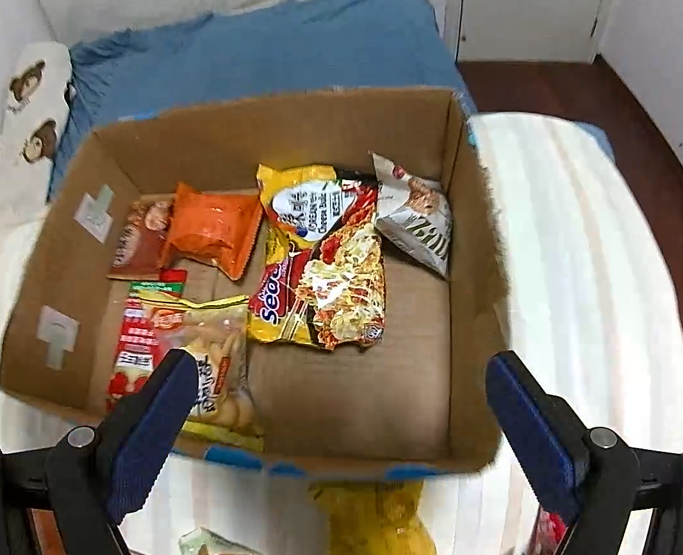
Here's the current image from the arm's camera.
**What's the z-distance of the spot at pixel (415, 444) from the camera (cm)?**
~25.9 centimeters

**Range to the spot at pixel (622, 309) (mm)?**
~270 millimeters

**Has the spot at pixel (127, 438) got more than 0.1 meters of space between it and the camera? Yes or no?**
No

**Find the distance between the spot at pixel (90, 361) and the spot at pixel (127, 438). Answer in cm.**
~28.2 centimeters

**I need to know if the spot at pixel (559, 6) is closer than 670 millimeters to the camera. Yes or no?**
No

